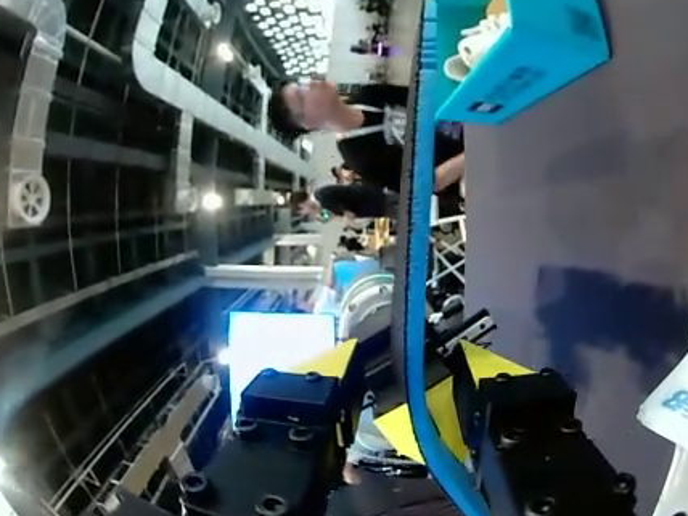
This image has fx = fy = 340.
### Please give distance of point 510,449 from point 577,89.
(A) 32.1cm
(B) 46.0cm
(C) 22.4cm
(B) 46.0cm

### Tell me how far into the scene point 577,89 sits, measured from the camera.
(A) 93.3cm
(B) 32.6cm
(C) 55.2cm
(B) 32.6cm

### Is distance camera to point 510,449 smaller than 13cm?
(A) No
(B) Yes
(B) Yes

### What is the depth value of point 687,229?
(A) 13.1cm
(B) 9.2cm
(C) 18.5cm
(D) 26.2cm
(C) 18.5cm

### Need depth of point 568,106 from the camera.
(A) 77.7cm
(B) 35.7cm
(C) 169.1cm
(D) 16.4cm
(B) 35.7cm

